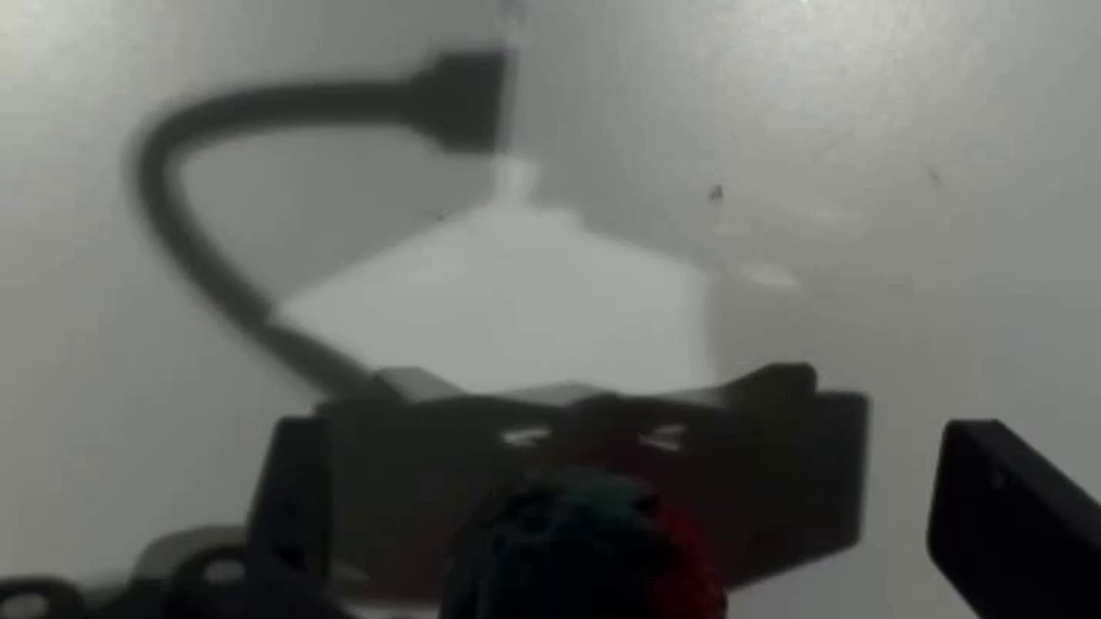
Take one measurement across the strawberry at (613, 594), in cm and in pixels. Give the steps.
Physical span ≈ 4.1 cm
Edges: (442, 594), (724, 594)
Span in the image = 724 - 442 = 282 px
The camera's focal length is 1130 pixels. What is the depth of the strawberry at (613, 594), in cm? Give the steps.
Distance from the camera = focal length · physical span / span in the image = 1130 · 4.1 / 282 = 16.4 cm
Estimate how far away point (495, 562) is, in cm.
16.0
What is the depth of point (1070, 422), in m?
0.193
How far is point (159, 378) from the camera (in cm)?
19.0
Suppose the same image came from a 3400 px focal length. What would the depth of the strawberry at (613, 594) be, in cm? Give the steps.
Distance from the camera = focal length · physical span / span in the image = 3400 · 4.1 / 282 = 49.4 cm
